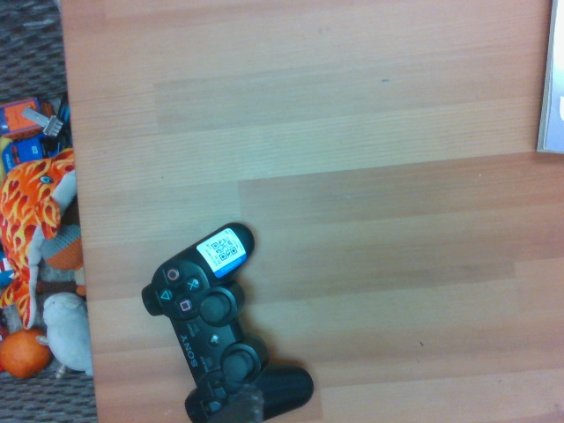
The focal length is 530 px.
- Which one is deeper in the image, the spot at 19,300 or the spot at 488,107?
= spot at 19,300
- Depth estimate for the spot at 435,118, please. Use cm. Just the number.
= 45.2
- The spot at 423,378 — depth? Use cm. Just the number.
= 44.8
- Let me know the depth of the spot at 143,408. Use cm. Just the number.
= 45.5
